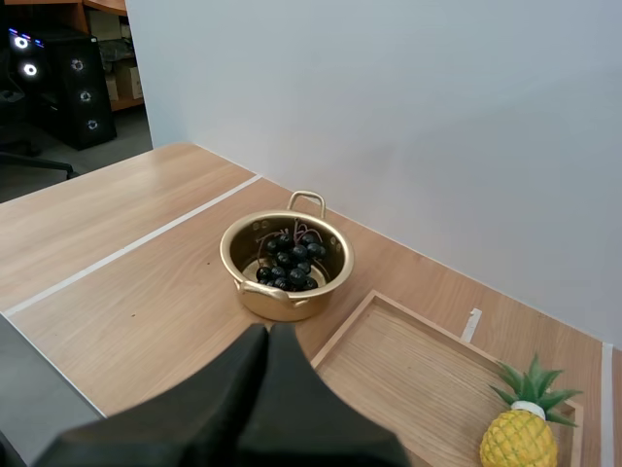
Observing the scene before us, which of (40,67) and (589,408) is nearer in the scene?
(589,408)

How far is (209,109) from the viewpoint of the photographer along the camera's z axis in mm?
731

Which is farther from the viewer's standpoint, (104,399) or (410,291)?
(410,291)

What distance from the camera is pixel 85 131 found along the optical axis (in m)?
2.089

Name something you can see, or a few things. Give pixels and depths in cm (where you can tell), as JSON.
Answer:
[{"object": "yellow toy pineapple", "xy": [522, 439], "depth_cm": 32.1}, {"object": "tray", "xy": [428, 365], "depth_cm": 43.5}, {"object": "pot", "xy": [287, 282]}]

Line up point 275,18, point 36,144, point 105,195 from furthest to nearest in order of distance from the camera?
point 36,144 → point 105,195 → point 275,18

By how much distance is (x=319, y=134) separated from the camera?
2.013 feet

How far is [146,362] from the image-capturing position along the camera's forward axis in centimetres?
40.2

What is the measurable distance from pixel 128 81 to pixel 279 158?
217.8 cm

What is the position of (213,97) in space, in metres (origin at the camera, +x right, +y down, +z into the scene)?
(-0.189, -0.264, 0.710)

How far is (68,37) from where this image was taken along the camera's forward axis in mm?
1837

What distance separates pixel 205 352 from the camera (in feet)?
1.380

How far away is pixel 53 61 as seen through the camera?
6.006 feet

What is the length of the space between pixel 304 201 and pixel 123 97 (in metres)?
2.278

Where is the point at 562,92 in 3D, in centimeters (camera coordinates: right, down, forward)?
(27.0, -15.7, 40.5)

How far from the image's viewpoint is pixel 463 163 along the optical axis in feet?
1.653

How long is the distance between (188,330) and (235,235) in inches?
5.06

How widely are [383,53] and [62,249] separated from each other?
510 millimetres
